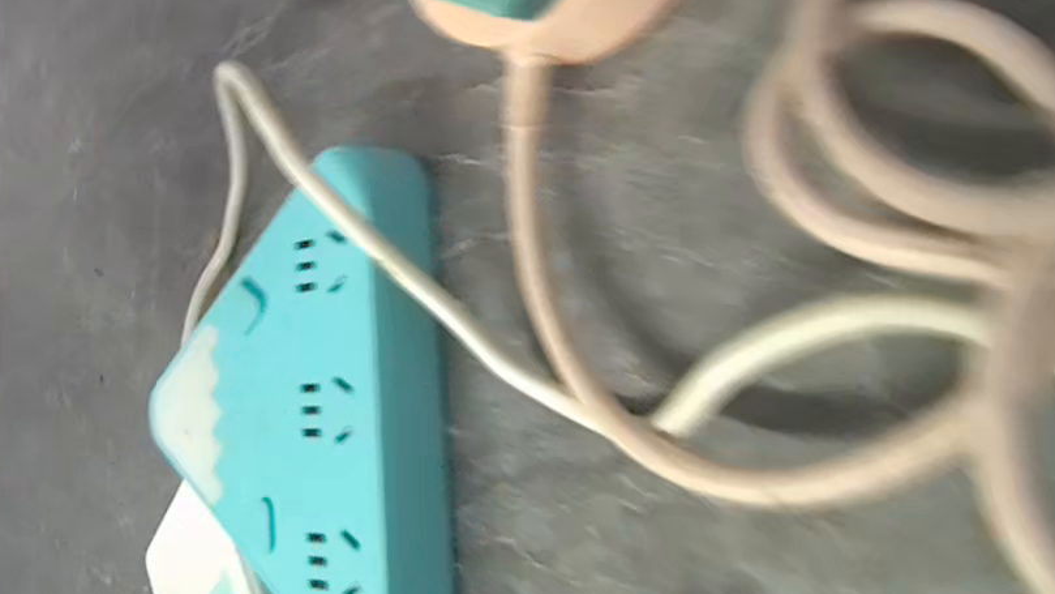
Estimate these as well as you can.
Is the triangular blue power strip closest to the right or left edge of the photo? Left.
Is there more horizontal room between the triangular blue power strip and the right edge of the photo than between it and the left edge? Yes.
